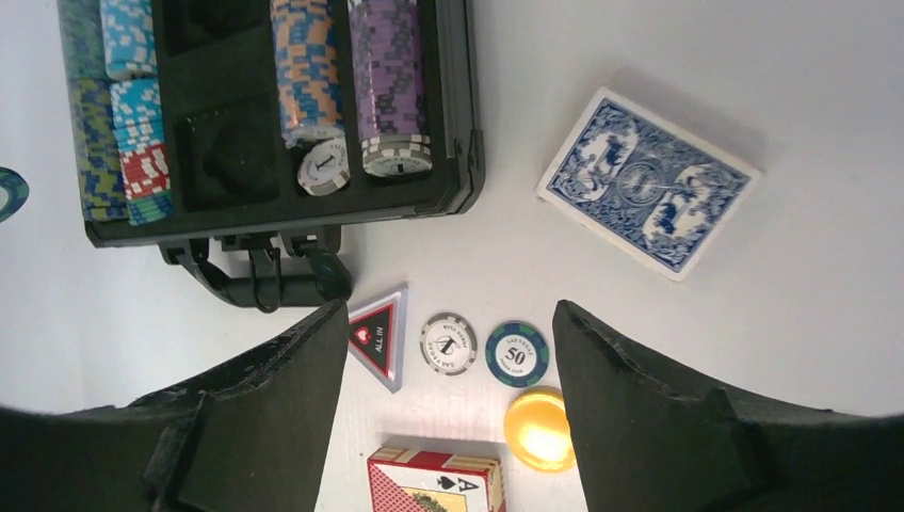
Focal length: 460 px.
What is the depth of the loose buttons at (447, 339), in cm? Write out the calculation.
Real span: about 4.1 cm
Endpoints: (447, 313), (447, 374)
Span in the image = 374 - 313 = 61 px
Depth = focal length * real span / span in the image = 460 * 4.1 / 61 = 30.9 cm
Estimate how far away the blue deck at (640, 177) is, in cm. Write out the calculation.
Real span: about 8.7 cm
Endpoints: (570, 132), (719, 228)
Span in the image = sqrt((719 - 570)^2 + (228 - 132)^2) = 177 px
Depth = focal length * real span / span in the image = 460 * 8.7 / 177 = 22.6 cm
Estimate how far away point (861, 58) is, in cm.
20.5
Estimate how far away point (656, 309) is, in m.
0.249
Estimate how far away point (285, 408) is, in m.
0.093
